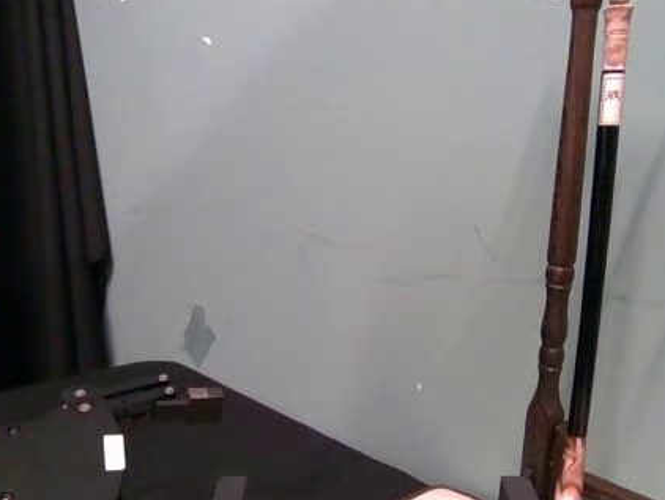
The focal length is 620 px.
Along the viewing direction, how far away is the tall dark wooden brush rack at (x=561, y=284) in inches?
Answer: 11.0 inches.
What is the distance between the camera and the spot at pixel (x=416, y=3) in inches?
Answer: 17.8 inches.
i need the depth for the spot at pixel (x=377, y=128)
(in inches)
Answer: 19.4 inches.
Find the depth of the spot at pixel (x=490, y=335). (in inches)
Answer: 17.1 inches.
